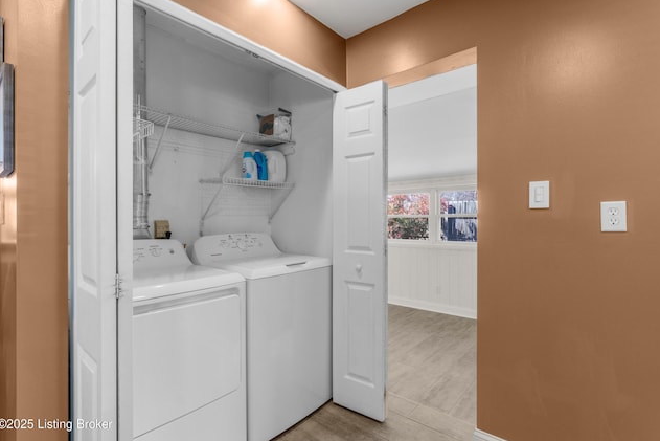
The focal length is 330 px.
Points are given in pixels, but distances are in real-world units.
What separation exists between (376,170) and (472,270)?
9.42 ft

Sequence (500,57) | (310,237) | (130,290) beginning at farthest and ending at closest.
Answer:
(310,237) → (500,57) → (130,290)

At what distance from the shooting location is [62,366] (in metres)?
1.26

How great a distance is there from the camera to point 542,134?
1.62 meters

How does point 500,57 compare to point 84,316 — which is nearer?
point 84,316

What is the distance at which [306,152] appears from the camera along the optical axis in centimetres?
258

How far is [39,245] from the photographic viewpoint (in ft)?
4.01

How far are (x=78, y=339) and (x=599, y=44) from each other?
2.47 m

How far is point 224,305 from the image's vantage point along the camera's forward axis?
1.68 meters

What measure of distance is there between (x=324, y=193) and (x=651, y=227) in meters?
1.77

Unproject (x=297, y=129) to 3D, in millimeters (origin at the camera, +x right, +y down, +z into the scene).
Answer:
(-259, -728, 2623)

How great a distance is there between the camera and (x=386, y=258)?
7.05ft

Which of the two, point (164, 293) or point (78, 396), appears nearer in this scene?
point (78, 396)

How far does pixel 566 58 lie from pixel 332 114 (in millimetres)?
1399

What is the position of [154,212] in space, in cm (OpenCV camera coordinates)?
(-114, -5, 213)

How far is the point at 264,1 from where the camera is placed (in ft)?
5.93

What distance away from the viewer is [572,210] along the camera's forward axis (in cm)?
153

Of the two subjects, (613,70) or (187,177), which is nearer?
(613,70)

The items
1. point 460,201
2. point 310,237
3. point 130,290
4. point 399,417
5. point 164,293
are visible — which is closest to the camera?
point 130,290

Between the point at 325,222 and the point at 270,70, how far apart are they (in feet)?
4.59

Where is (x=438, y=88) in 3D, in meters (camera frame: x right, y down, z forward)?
(1.02, -1.24, 3.08)

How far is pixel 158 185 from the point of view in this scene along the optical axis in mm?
2146

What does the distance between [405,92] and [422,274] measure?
106 inches
